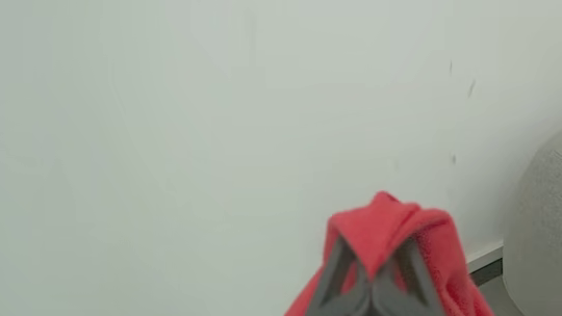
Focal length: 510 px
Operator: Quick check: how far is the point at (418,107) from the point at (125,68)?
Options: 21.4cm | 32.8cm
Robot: 32.8cm
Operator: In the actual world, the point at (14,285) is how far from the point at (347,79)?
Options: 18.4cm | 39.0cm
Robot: 39.0cm
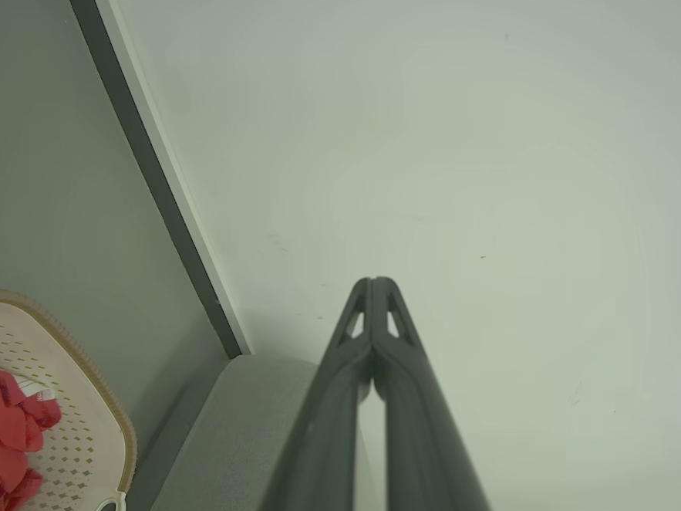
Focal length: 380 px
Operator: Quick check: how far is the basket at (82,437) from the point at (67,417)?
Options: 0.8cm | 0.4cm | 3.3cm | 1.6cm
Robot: 3.3cm
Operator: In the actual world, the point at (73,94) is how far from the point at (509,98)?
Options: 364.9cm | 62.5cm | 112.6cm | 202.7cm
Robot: 62.5cm
